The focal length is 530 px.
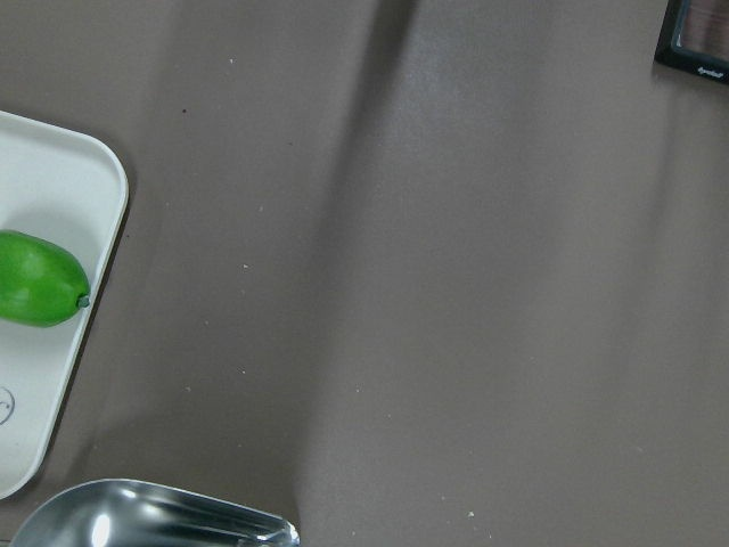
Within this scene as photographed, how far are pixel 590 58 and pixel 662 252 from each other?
13.3 cm

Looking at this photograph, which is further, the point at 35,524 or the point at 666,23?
the point at 666,23

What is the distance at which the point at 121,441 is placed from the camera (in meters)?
0.314

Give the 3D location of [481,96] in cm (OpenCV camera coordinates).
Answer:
(7.4, -11.2, 33.6)

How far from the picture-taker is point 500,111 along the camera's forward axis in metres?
0.336

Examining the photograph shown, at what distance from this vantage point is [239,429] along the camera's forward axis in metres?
0.317

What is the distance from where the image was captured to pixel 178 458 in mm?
314

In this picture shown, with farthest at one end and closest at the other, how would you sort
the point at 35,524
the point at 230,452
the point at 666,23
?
the point at 666,23
the point at 230,452
the point at 35,524

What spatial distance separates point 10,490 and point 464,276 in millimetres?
291

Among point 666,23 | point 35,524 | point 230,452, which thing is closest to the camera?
point 35,524

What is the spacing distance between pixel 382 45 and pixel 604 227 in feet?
0.599

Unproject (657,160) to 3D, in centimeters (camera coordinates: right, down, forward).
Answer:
(18.7, -7.2, 33.7)

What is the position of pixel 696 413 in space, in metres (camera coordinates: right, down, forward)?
(0.205, 0.088, 0.326)

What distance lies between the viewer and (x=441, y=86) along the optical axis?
33.6 centimetres

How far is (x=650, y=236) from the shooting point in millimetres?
333

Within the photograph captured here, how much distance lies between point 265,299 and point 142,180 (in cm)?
10.6

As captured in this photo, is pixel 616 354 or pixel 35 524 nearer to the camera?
pixel 35 524

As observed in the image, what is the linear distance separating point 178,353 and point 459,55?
0.257m

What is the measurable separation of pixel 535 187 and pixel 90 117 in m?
0.282

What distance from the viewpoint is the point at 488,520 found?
0.317 meters

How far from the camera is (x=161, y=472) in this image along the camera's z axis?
31.4 centimetres

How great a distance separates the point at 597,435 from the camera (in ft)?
1.059
